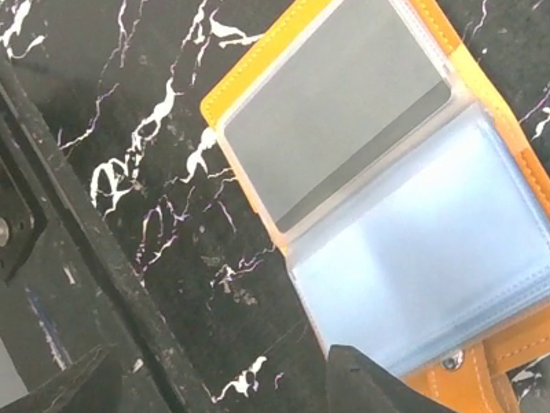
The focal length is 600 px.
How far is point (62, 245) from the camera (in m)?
0.374
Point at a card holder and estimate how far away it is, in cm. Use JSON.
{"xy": [450, 277], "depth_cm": 19.2}
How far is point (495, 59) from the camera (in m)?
0.192
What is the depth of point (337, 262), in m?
0.225
